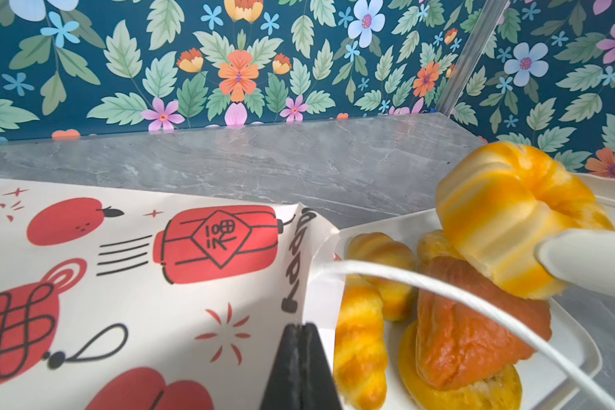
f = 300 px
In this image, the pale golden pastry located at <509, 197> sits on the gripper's right.
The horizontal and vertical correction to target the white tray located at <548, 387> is twenty-three centimetres right and twenty-one centimetres down.
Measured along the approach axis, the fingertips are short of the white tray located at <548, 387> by ten centimetres.
